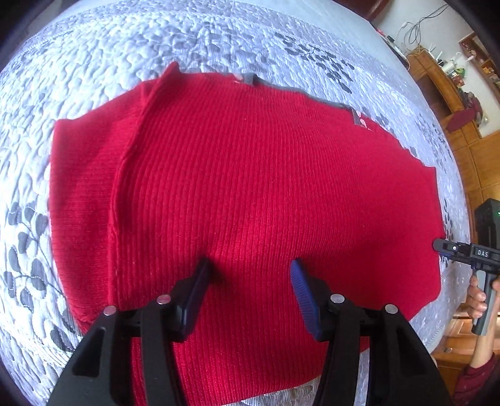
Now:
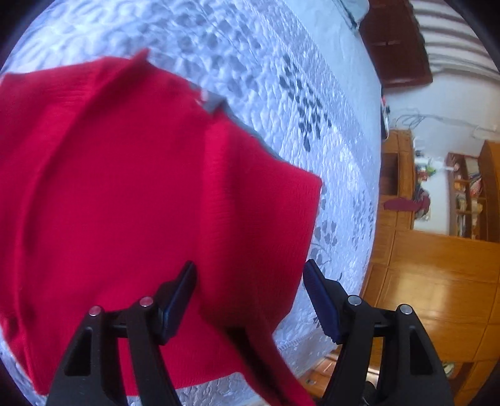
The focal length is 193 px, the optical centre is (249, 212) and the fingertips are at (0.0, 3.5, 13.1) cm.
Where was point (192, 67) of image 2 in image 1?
[215, 67]
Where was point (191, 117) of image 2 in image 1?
[236, 92]
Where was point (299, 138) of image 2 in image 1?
[335, 85]
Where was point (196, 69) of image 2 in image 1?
[219, 67]
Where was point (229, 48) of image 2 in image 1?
[231, 47]
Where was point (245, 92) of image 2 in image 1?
[268, 68]
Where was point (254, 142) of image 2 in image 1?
[300, 96]
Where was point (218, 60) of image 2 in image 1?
[230, 57]
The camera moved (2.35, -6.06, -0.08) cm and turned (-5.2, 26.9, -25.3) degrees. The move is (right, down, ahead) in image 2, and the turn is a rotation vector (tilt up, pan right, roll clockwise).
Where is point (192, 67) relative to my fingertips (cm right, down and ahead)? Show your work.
Same point in image 1: (215, 67)
Lens distortion: too large to triangulate
Depth ≈ 14.3 cm
Right of the camera ≈ -5.5 cm
Down from the camera ≈ -14.3 cm
Offset = (right, down, depth) − fingertips = (-5.5, -14.3, 14.3) − (0.0, 3.5, 13.1) = (-5.5, -17.8, 1.2) cm
Would closing now pinch that exact spot? no
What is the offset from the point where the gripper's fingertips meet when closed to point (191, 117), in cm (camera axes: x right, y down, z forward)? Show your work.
Same point in image 1: (236, 92)
Lens distortion: too large to triangulate
Depth ≈ 13.8 cm
Right of the camera ≈ -4.7 cm
Down from the camera ≈ -7.8 cm
Offset = (right, down, depth) − fingertips = (-4.7, -7.8, 13.8) − (0.0, 3.5, 13.1) = (-4.7, -11.3, 0.7) cm
Would closing now pinch that exact spot? no
